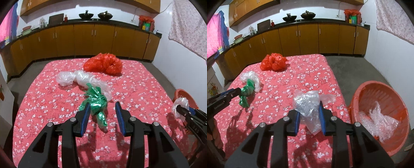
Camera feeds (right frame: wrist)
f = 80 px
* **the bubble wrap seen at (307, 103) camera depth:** 0.10 m
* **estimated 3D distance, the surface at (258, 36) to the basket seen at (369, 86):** 1.89 m
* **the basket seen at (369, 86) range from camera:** 0.23 m
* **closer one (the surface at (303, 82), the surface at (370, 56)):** The surface at (303, 82)
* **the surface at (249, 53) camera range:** 1.38 m
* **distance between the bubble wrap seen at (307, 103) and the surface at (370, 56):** 1.91 m
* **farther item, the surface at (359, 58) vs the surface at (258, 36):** The surface at (359, 58)
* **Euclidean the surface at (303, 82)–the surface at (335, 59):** 1.37 m
